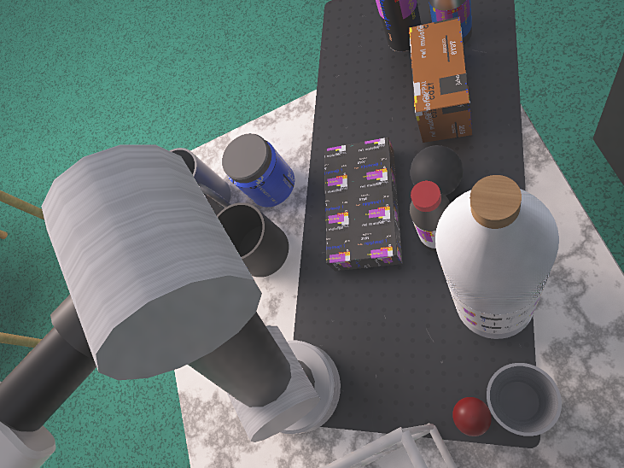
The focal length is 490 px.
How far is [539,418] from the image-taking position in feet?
1.607

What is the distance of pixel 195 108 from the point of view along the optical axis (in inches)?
67.52

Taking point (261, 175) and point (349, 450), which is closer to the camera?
point (349, 450)

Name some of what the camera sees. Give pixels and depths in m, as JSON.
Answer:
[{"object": "jar", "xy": [258, 170], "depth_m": 0.634}, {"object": "ball", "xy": [438, 167], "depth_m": 0.586}, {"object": "bottle", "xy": [427, 211], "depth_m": 0.512}, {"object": "box", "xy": [440, 80], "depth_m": 0.608}]

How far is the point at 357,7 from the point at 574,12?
90.5cm

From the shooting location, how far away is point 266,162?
638mm

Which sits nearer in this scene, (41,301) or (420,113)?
(420,113)

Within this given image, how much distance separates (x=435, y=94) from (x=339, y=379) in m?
0.370

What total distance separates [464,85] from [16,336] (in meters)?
1.413

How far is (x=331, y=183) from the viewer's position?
2.151 feet

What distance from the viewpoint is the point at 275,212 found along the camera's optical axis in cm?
71.7

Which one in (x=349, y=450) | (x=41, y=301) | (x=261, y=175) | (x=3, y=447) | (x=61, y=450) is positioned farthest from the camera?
(x=41, y=301)

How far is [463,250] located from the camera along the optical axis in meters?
0.345

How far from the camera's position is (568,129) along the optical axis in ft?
4.124

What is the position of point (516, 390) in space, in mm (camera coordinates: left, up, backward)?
(-224, -171, -533)

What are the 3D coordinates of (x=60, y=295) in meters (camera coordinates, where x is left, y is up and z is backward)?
(0.834, -0.205, -1.638)

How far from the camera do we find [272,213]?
28.26 inches

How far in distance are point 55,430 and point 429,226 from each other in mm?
1422
